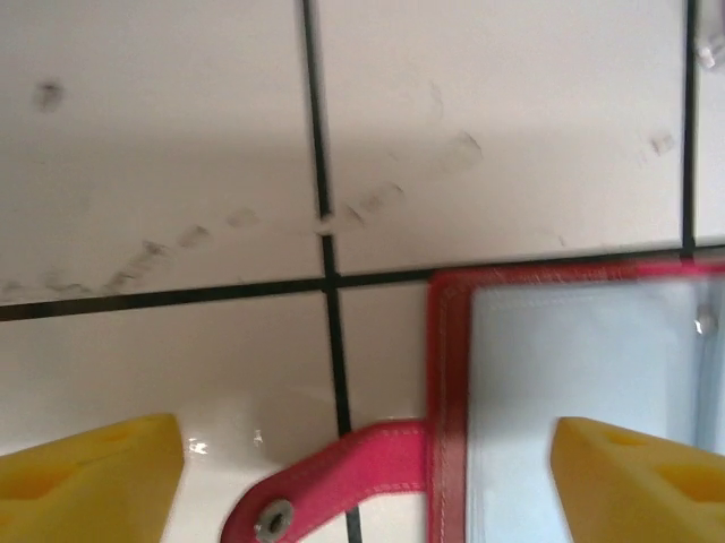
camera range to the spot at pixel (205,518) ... 0.122 metres.
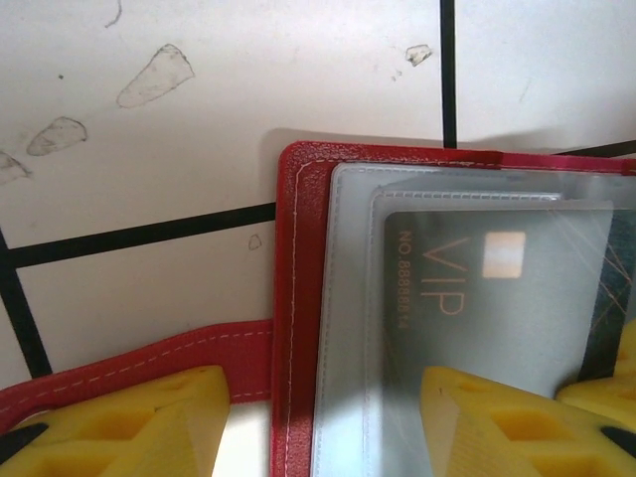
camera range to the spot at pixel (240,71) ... 0.079 metres.
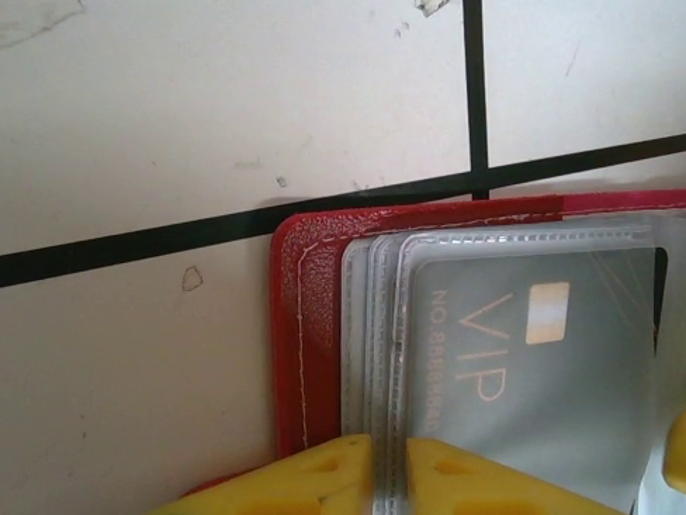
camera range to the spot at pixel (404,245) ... 0.083 metres.
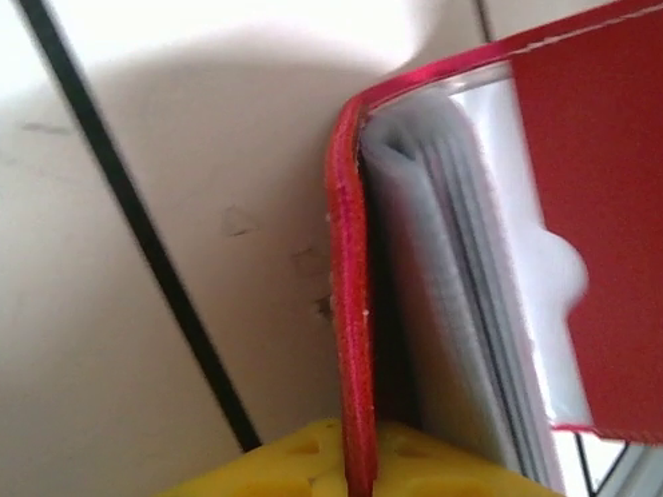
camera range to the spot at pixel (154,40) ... 0.084 metres.
